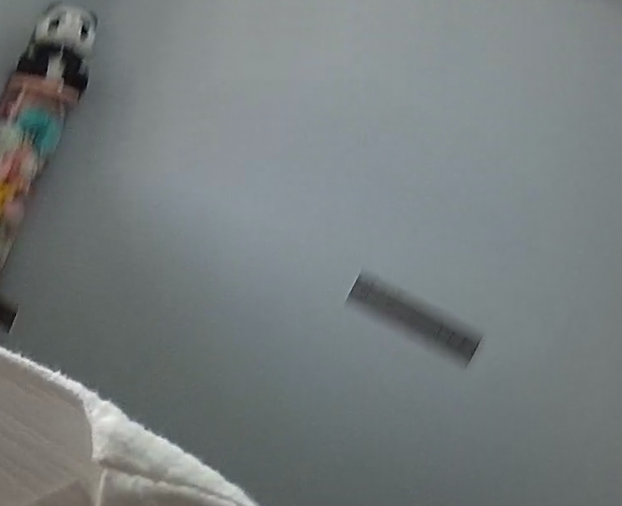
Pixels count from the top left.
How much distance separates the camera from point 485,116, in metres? Roughly 1.811 m.
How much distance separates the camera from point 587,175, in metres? Roughly 1.728 m.
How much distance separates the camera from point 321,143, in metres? Roughly 1.897 m.
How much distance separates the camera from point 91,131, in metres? Roughly 2.041 m.
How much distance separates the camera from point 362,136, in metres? Roughly 1.875 m.
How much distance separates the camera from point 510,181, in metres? Roughly 1.777 m.
